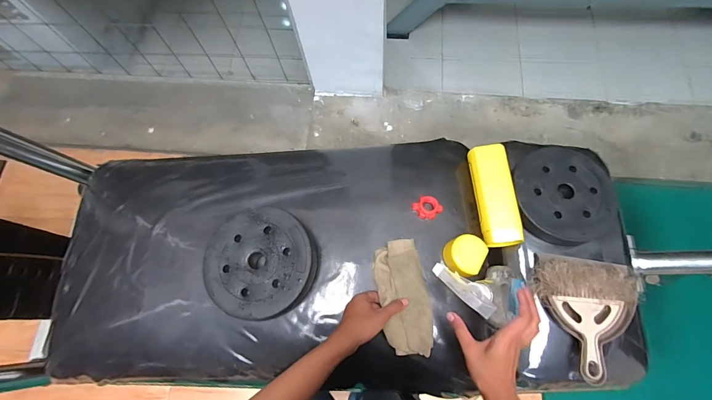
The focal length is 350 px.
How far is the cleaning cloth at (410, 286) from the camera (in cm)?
54.3
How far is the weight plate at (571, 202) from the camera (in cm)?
63.8
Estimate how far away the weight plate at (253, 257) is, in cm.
59.7
